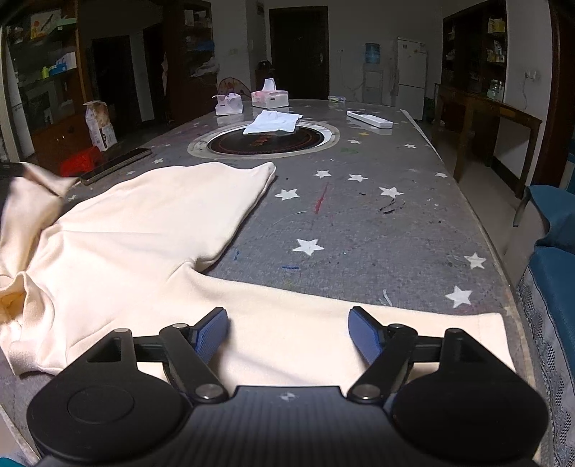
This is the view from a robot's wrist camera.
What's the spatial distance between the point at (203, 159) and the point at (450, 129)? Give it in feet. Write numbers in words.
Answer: fourteen feet
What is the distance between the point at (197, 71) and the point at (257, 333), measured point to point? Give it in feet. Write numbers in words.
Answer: fourteen feet
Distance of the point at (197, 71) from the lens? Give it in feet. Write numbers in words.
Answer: ten feet
